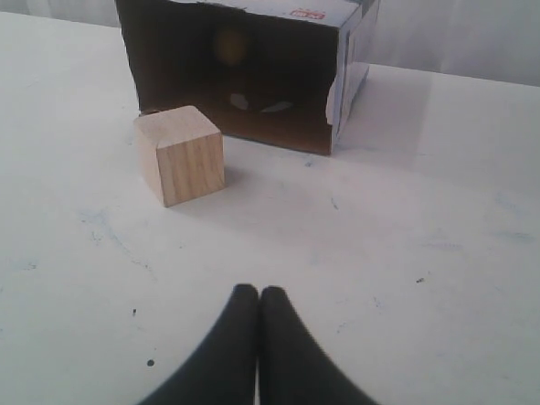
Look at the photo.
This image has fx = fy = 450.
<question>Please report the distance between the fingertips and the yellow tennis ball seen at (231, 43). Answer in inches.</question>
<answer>14.7 in.</answer>
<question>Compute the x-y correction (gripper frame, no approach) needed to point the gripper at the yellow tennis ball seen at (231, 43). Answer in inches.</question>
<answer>You'd move 0.9 in to the left and 2.4 in up.</answer>
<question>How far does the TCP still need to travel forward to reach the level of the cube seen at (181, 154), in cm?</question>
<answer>Around 26.5 cm to go.</answer>
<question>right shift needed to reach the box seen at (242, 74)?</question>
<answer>Nope</answer>
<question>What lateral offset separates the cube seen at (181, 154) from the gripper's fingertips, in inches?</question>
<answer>Estimate: 2.4 in to the left.</answer>
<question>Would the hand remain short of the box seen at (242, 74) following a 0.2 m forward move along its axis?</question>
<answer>Yep</answer>
